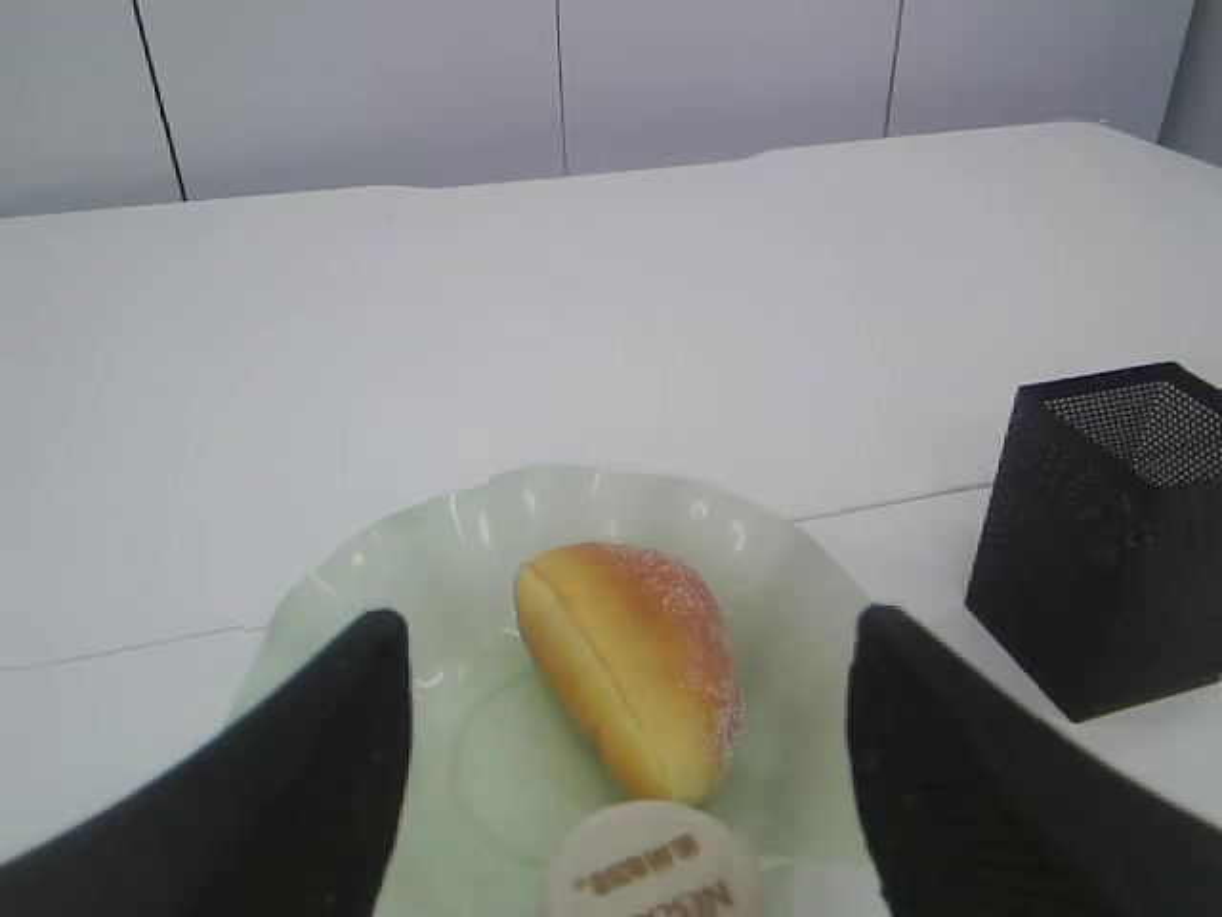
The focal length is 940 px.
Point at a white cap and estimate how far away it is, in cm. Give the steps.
Position in the image: (638, 858)
Endpoints: (552, 858), (753, 858)
Size in the image = 753 − 552 = 201 px
Actual size ≈ 2.8 cm
Distance from the camera = focal length × actual size / size in the image = 940 × 2.8 / 201 = 13.1 cm
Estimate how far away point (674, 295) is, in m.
0.702
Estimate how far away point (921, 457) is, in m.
0.512
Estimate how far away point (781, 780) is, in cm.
32.1
